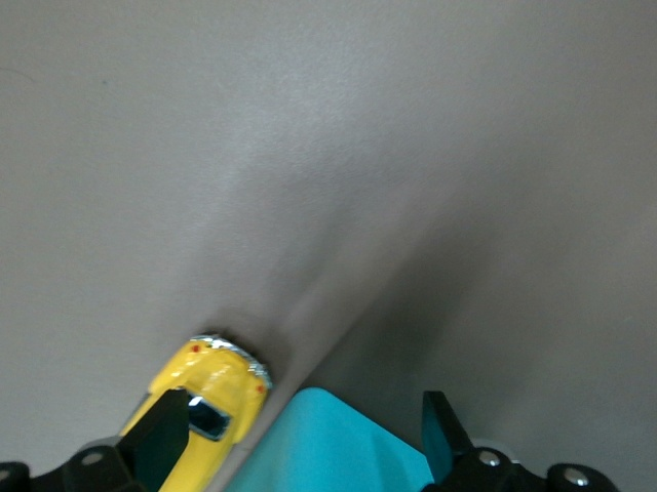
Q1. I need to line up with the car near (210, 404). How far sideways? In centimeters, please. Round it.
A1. 4 centimeters to the left.

